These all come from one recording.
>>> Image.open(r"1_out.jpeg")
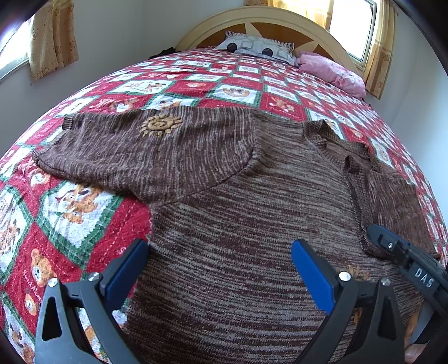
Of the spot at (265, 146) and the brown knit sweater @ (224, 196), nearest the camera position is the brown knit sweater @ (224, 196).
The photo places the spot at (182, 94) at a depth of 267 millimetres.
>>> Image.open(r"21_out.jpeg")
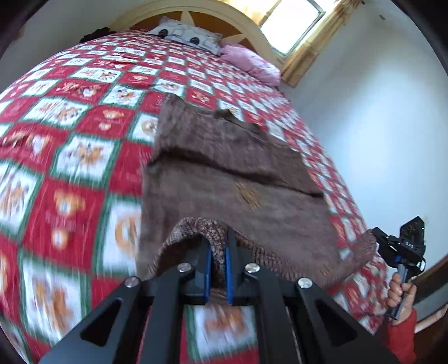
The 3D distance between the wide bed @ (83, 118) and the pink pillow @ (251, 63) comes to 1369 millimetres.
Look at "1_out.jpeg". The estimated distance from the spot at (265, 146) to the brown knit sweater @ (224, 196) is 80 millimetres.
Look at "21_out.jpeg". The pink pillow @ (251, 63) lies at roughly 1092 millimetres from the camera.
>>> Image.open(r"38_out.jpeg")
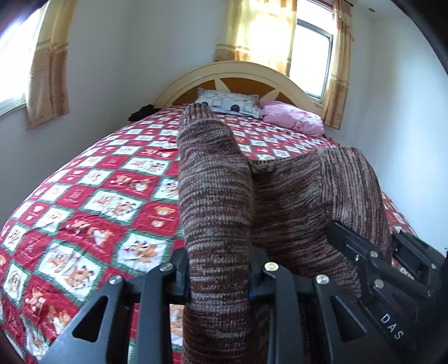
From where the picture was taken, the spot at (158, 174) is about 461 millimetres away.
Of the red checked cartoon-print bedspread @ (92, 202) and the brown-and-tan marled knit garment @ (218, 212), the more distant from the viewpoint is the red checked cartoon-print bedspread.
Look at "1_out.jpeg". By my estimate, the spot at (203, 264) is 100 millimetres from the camera.
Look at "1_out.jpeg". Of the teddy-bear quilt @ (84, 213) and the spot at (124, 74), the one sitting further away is the spot at (124, 74).
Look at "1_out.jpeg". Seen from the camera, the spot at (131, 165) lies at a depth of 145 millimetres.
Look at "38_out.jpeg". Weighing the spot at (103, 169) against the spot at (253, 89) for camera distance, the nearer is the spot at (103, 169).
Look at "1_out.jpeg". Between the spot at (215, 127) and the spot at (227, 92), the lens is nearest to the spot at (215, 127).
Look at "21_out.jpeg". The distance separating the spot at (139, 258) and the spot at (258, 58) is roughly 1611 millimetres.
